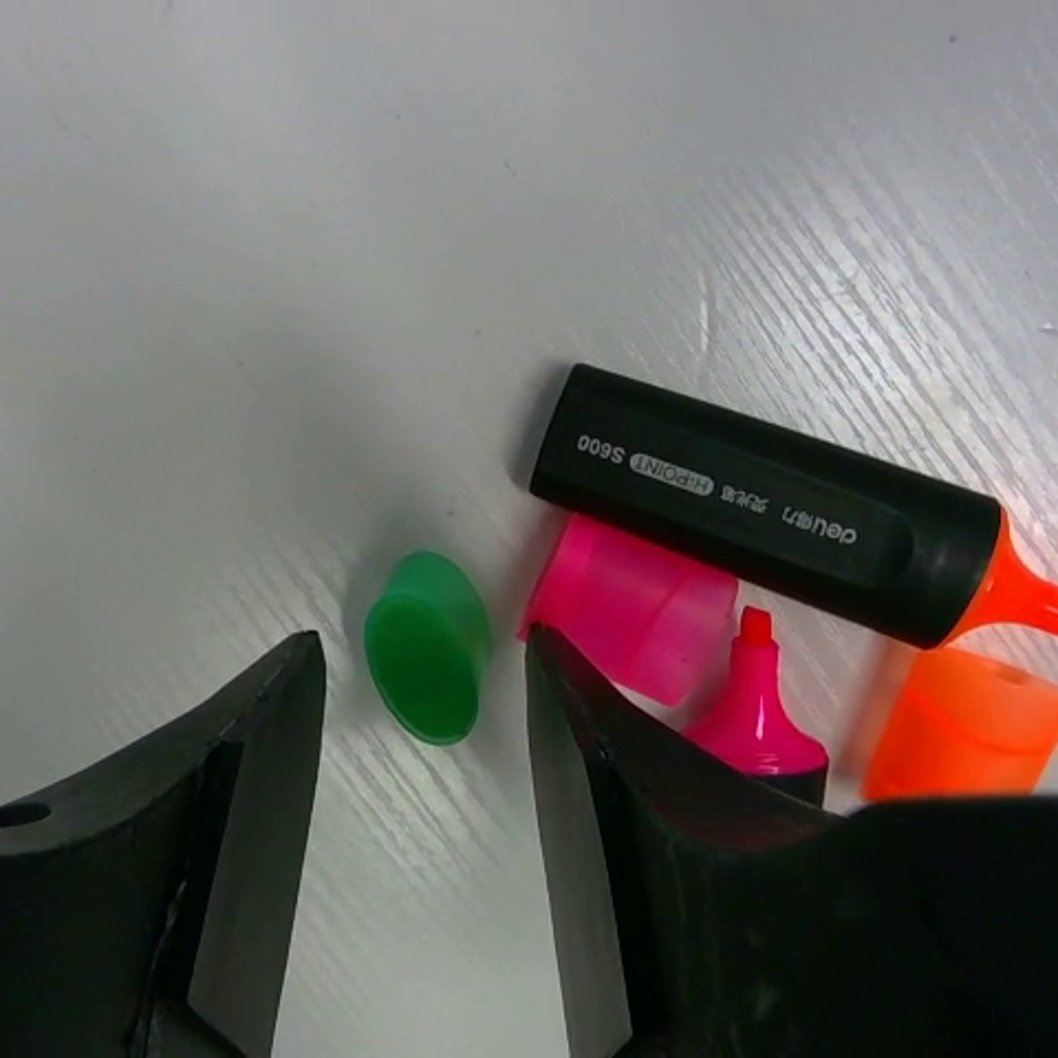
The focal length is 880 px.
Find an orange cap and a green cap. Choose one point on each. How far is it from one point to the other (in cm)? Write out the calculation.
Orange cap: at (975, 726), depth: about 14.6 cm
Green cap: at (428, 638), depth: about 14.4 cm
Offset across the image: about 9.3 cm
Depth offset = 14.6 - 14.4 = 0.2 cm
Total distance = sqrt(offset across the image^2 + depth offset^2) = sqrt(9.3^2 + 0.2^2) = 9.3 cm
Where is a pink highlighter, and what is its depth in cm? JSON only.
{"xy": [746, 728], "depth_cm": 14.9}
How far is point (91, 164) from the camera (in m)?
0.153
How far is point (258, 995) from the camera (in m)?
0.094
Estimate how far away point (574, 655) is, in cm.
12.7
